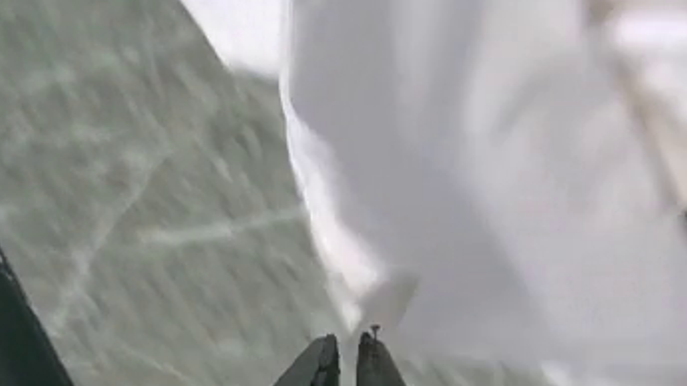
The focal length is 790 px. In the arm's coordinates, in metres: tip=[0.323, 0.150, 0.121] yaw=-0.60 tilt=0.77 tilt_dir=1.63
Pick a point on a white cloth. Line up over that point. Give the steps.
White cloth: pixel (542, 36)
Going straight down, the gripper lands at: (506, 258)
Offset right in the picture ≈ 0.001 m
Offset up in the picture ≈ 0.057 m
Picture right, in the arm's axes = (cos(yaw), sin(yaw)) = (cos(-0.60), sin(-0.60)) = (0.825, -0.565)
Picture up, in the arm's axes = (-sin(yaw), cos(yaw)) = (0.565, 0.825)
Move = offset right × picture right + offset up × picture up = 0.001 × (0.825, -0.565) + 0.057 × (0.565, 0.825) = (0.033, 0.046) m
Target = tip + move = (0.323, 0.150) + (0.033, 0.046) = (0.356, 0.196) m
Length of the move = √(0.033² + 0.046²) = 0.057 m
Lined up before the move (within 0.02 m)? 0.057 ≥ 0.02, so no
